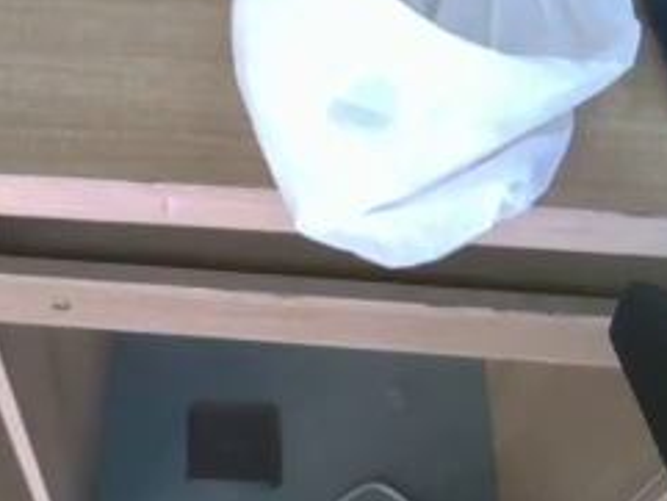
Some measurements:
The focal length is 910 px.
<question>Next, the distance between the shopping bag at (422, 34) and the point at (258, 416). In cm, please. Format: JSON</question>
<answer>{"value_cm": 85.0}</answer>
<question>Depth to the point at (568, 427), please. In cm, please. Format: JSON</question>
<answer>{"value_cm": 90.6}</answer>
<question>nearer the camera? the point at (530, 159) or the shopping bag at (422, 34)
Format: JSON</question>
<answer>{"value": "shopping bag at (422, 34)"}</answer>
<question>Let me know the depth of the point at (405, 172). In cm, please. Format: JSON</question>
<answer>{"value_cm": 38.0}</answer>
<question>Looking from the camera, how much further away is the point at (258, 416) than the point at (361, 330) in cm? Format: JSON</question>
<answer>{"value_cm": 58.6}</answer>
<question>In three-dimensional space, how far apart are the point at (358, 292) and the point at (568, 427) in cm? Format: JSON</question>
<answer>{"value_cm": 45.3}</answer>
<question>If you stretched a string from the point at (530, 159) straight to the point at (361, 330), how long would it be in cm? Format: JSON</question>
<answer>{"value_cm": 16.2}</answer>
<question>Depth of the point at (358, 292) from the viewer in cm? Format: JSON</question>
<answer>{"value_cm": 53.0}</answer>
